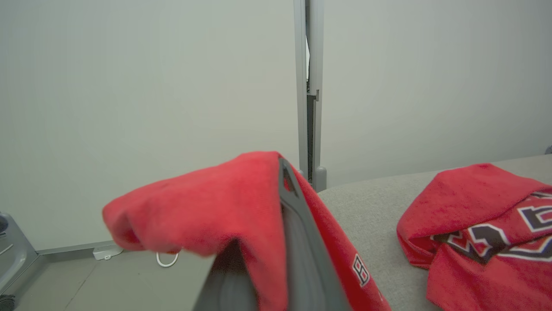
1. How far into the scene is the point at 371,120, counting from the camera, in meters? Leave out the unit.
0.685
2. How far into the scene is the point at 298,80, counting from the camera, in meters? Leave out the unit.
0.602
3. How far into the scene is the point at 434,85, counting from the camera, in meters? Leave out the unit.
0.664
